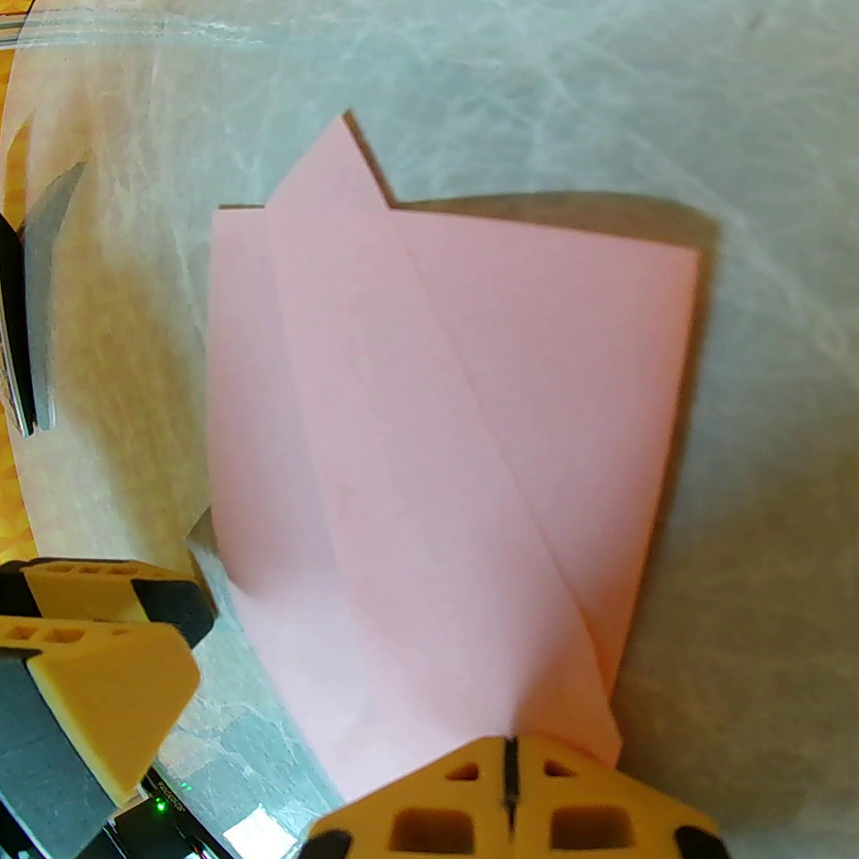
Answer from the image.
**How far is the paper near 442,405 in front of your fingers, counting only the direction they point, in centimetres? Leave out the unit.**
1.7

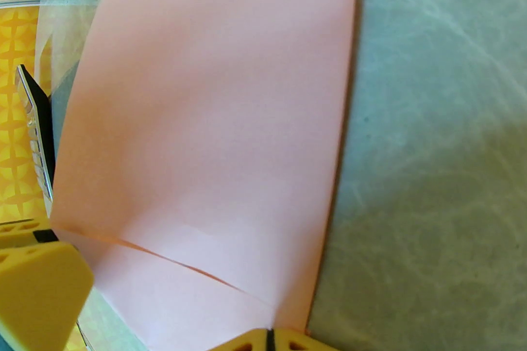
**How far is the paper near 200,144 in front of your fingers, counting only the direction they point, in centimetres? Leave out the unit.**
2.6

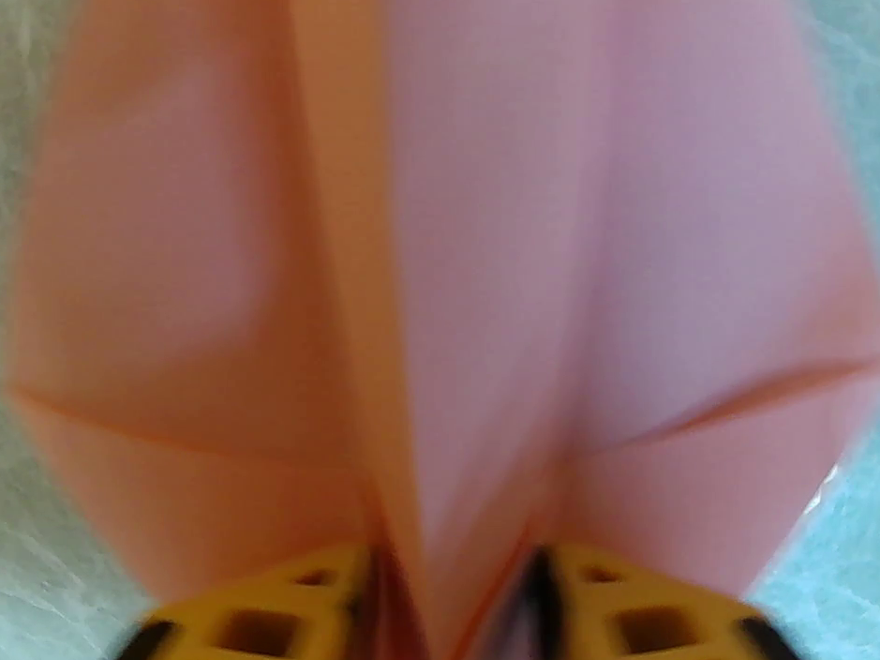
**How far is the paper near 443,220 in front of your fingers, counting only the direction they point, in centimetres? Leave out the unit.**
2.3

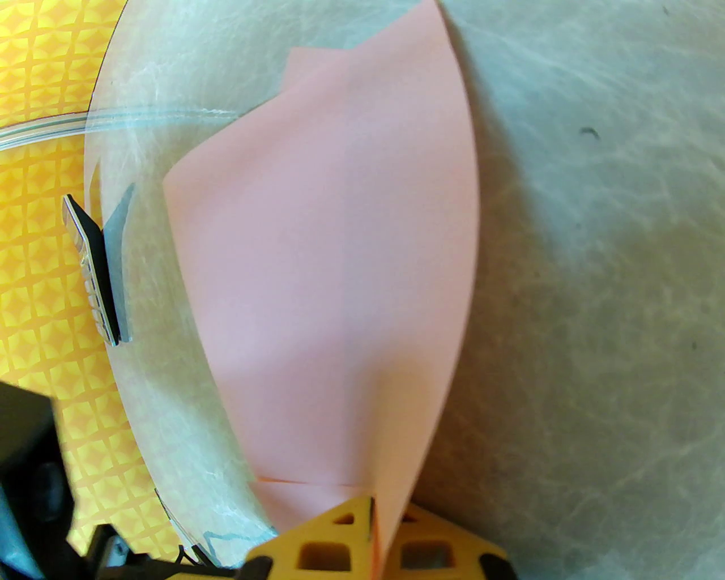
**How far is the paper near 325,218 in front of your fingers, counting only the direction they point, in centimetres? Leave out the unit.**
2.0

